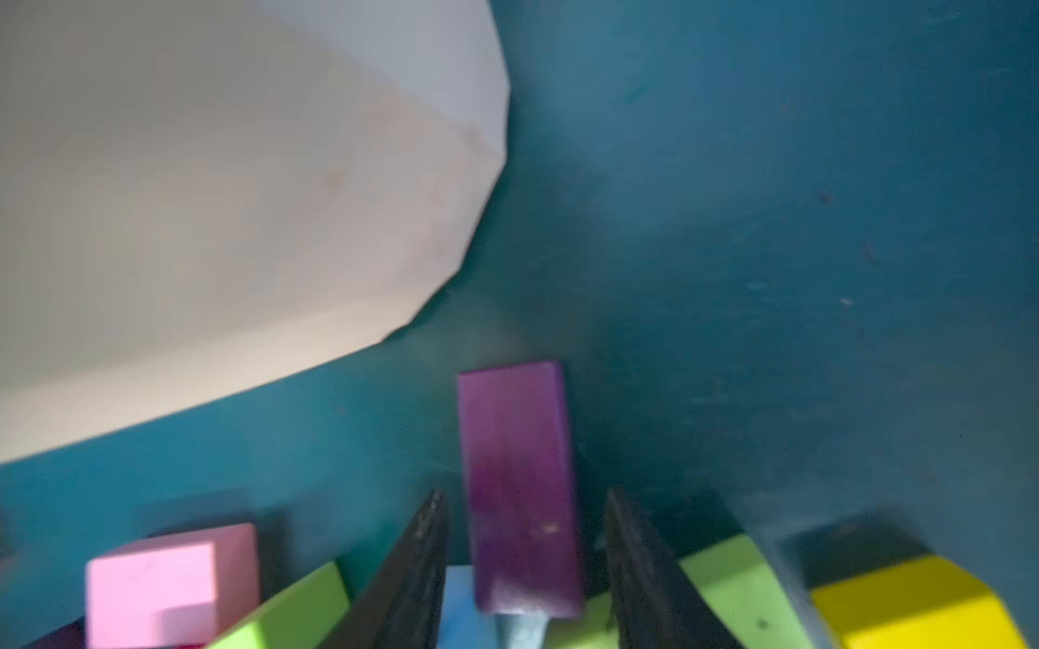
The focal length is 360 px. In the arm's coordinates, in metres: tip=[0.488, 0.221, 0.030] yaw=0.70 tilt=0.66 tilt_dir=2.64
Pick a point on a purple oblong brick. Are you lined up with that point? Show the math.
Purple oblong brick: at (515, 477)
Where the gripper would land if lowered vertically: (521, 513)
Error right in the image ≈ -0.002 m
Error up in the image ≈ 0.008 m
Image right, in the arm's axes = (cos(yaw), sin(yaw)) = (cos(0.70), sin(0.70)) = (0.765, 0.644)
Image up, in the arm's axes = (-sin(yaw), cos(yaw)) = (-0.644, 0.765)
Move = error right × image right + error up × image up = -0.002 × (0.765, 0.644) + 0.008 × (-0.644, 0.765) = (-0.007, 0.005) m
Target = tip + move = (0.488, 0.221) + (-0.007, 0.005) = (0.481, 0.226) m
Length of the move = √((-0.007)² + 0.005²) = 0.009 m
Lined up (within 0.02 m)? 0.009 < 0.02, so yes
